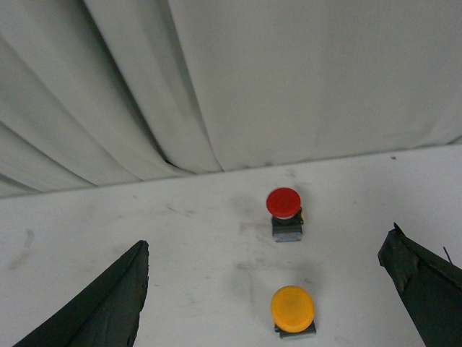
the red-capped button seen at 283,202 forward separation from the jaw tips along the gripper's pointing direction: 7.2 inches
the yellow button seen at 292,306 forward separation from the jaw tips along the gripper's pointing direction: 3.3 inches
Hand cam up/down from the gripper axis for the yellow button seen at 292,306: down
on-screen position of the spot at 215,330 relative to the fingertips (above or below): below
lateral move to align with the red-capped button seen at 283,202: right: 1.9 inches
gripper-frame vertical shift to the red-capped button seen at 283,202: down: 4.4 inches
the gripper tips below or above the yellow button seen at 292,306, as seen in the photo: above
